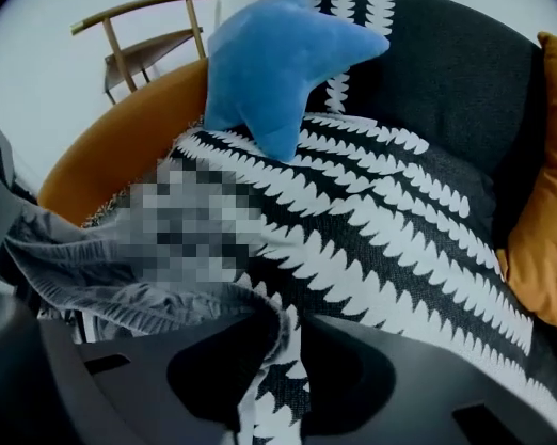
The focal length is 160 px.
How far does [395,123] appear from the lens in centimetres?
23.1

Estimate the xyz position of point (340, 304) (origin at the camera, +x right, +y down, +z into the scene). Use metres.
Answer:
(0.056, 0.073, 0.129)

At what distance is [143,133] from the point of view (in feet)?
0.902

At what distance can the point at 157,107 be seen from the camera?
272 millimetres

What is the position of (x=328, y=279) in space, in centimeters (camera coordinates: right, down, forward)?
(4.6, 5.2, 14.1)

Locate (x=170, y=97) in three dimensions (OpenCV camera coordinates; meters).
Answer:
(-0.245, -0.286, 0.281)

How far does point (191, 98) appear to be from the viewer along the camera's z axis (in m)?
0.316

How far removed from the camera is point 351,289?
136 millimetres

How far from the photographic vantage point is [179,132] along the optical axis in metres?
0.336

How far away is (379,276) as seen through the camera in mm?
139

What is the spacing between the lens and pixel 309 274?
0.469 ft

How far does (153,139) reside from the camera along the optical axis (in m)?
0.296
